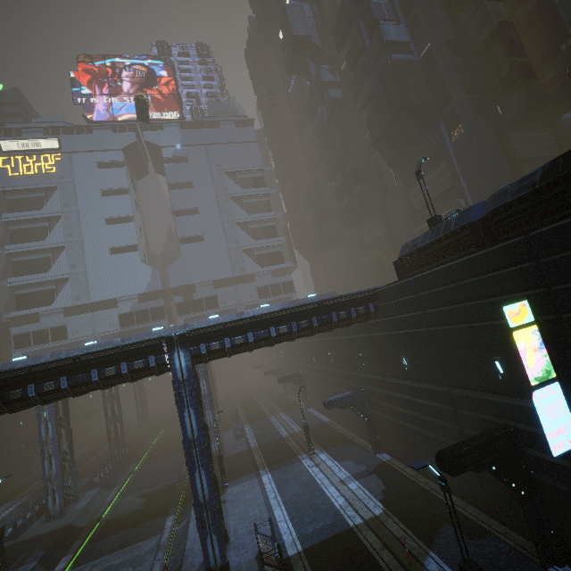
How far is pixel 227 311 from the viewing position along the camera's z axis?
184 feet

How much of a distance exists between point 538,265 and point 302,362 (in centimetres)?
3297

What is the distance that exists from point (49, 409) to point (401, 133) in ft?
143

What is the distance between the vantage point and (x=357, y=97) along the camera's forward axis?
35625 millimetres

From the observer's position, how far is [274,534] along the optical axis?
606 inches

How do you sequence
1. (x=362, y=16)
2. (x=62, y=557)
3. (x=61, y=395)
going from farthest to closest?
(x=362, y=16)
(x=62, y=557)
(x=61, y=395)

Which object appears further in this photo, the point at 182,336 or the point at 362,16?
the point at 362,16

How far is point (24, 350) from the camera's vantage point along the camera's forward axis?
47156 mm

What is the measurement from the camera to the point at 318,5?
45.1 metres

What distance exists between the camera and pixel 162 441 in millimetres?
45031

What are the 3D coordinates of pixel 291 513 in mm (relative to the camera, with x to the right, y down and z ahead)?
(355, 13948, 17469)

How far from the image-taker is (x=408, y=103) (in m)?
28.2

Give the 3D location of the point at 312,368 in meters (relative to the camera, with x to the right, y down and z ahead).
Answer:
(3.34, 10.14, 35.06)

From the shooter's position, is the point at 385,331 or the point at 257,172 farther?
the point at 257,172

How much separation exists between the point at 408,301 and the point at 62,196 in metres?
64.1

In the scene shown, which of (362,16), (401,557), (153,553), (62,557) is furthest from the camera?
(362,16)

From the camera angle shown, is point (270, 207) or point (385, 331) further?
point (270, 207)

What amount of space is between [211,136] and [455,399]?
221 feet

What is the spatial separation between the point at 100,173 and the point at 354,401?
62184mm

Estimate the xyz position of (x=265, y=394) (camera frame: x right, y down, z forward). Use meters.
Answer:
(-3.94, 21.43, 55.97)

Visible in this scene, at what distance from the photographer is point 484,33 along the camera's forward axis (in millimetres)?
26438

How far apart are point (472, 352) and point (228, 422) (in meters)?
37.9

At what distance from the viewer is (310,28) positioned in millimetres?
44375
